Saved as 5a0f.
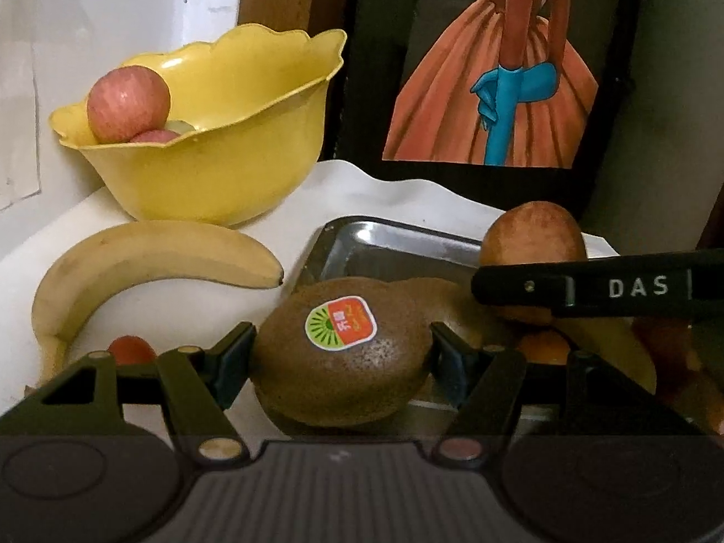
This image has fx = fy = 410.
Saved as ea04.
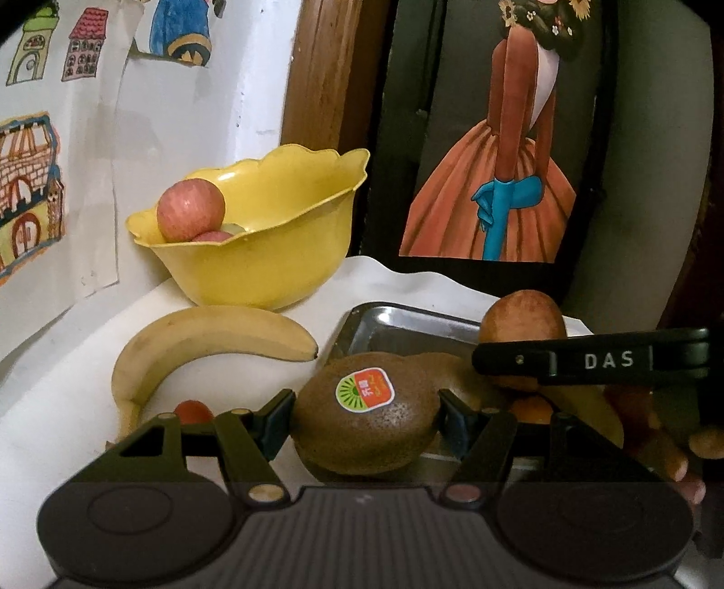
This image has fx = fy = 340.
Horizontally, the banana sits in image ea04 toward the left.
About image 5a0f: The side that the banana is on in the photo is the left.
